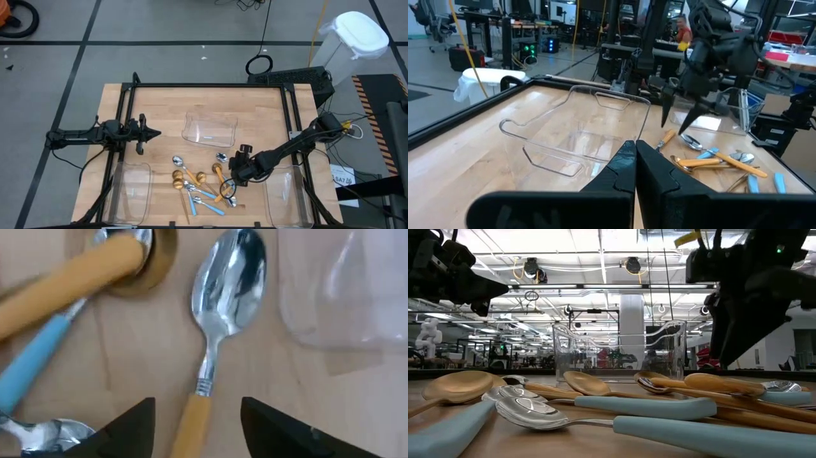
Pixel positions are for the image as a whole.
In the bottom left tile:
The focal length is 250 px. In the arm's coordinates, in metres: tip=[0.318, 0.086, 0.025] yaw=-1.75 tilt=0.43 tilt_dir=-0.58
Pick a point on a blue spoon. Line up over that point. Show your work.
Blue spoon: pixel (20, 381)
Spot straight below the gripper: (181, 396)
Error right in the picture ~ -0.084 m
Error up in the picture ~ 0.009 m
Picture right, in the arm's axes = (cos(yaw), sin(yaw)) = (cos(-1.75), sin(-1.75)) = (-0.178, -0.984)
Picture up, in the arm's axes = (-sin(yaw), cos(yaw)) = (0.984, -0.178)
Move = error right * picture right + error up * picture up = -0.084 * (-0.178, -0.984) + 0.009 * (0.984, -0.178) = (0.024, 0.081) m
Target = tip + move = (0.318, 0.086) + (0.024, 0.081) = (0.342, 0.167) m
Length of the move = sqrt(0.024**2 + 0.081**2) = 0.084 m
Lined up before moving (within 0.02 m)? 0.084 >= 0.02, so no
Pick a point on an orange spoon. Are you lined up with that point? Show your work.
Orange spoon: pixel (214, 332)
Spot straight below the gripper: (181, 396)
Error right in the picture ~ 0.019 m
Error up in the picture ~ 0.038 m
Picture right, in the arm's axes = (cos(yaw), sin(yaw)) = (cos(-1.75), sin(-1.75)) = (-0.178, -0.984)
Picture up, in the arm's axes = (-sin(yaw), cos(yaw)) = (0.984, -0.178)
Move = error right * picture right + error up * picture up = 0.019 * (-0.178, -0.984) + 0.038 * (0.984, -0.178) = (0.034, -0.025) m
Target = tip + move = (0.318, 0.086) + (0.034, -0.025) = (0.352, 0.061) m
Length of the move = sqrt(0.034**2 + (-0.025)**2) = 0.042 m
Lined up (within 0.02 m)? 0.042 >= 0.02, so no
